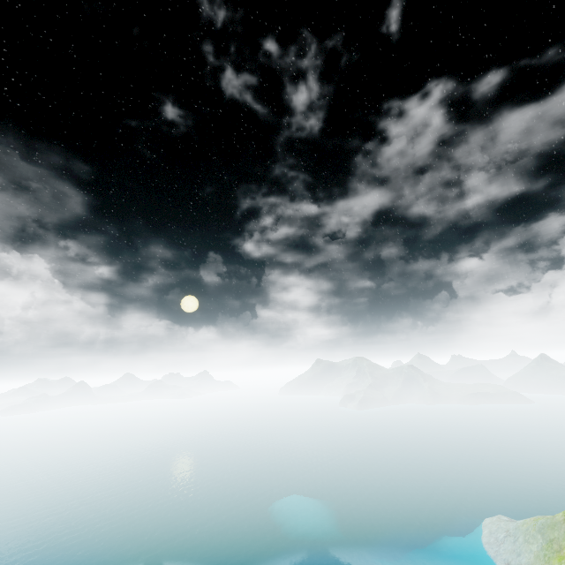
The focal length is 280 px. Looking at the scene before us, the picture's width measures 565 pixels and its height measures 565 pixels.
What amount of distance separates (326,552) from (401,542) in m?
20.3

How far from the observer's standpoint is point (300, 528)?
79500mm

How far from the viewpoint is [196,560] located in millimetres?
79938

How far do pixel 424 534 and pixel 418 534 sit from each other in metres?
1.61

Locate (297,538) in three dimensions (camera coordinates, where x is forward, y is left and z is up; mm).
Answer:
(77000, -4211, -69902)

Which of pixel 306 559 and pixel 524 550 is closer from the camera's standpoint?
pixel 524 550

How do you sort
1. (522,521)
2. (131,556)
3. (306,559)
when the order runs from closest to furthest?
(522,521)
(306,559)
(131,556)

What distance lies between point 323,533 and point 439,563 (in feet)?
94.2

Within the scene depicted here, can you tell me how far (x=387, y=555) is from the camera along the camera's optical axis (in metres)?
69.0

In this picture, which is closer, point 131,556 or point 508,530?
point 508,530

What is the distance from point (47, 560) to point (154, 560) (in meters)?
30.0

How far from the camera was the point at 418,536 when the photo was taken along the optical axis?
76.1m

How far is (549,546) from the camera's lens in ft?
173

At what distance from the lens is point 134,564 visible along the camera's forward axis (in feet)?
242

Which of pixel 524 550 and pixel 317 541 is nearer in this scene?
pixel 524 550

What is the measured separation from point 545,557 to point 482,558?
41.6 ft

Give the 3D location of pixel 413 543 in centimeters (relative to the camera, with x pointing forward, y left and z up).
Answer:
(7312, -3393, -6753)

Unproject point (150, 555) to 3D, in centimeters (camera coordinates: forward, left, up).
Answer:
(7988, 3732, -7725)

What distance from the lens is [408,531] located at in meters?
79.9

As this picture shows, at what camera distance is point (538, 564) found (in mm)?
52000

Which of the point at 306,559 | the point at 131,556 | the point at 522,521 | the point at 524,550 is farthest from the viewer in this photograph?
the point at 131,556

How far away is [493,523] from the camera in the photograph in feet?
222

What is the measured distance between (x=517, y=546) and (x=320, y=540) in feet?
146
